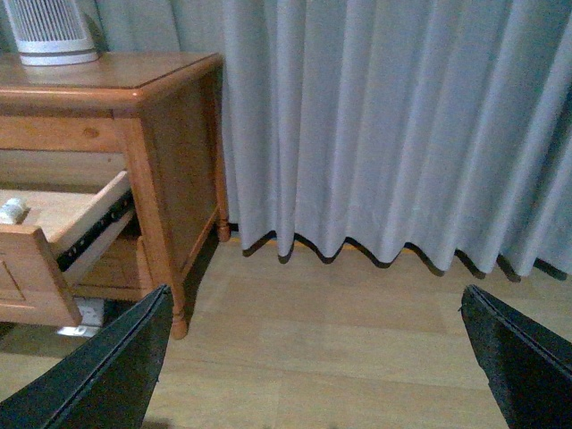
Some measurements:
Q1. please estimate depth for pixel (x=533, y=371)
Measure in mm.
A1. About 76 mm from the camera.

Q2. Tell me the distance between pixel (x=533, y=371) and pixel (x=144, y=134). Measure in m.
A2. About 0.495 m, straight-line.

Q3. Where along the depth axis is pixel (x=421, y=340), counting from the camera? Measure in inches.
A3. 29.5 in.

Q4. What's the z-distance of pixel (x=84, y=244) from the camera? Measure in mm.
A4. Approximately 462 mm.

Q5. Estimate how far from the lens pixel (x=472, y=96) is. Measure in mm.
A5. About 700 mm.

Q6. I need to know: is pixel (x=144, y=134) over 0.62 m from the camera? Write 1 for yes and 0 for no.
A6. 0

